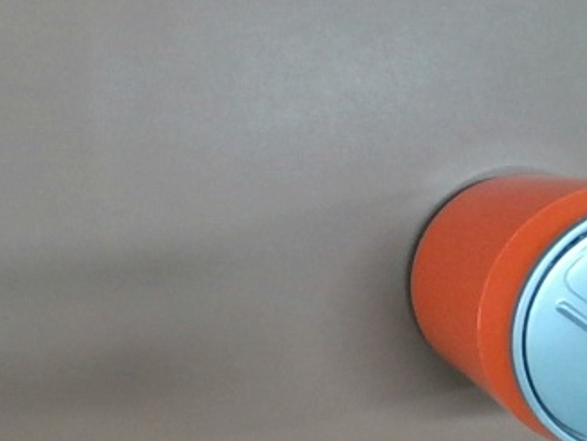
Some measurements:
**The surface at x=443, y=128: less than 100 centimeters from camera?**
Yes

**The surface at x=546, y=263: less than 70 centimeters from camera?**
Yes

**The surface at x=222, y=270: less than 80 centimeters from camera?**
Yes

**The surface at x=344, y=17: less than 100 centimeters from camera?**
Yes

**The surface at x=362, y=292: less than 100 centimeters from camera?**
Yes

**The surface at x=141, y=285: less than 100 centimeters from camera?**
Yes

